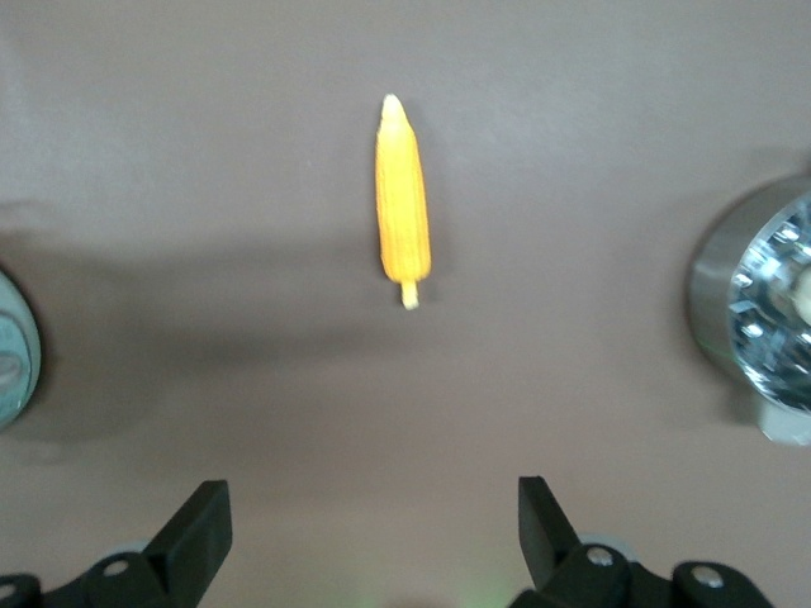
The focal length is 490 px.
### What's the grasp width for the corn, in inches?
2.0

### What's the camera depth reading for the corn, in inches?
18.9

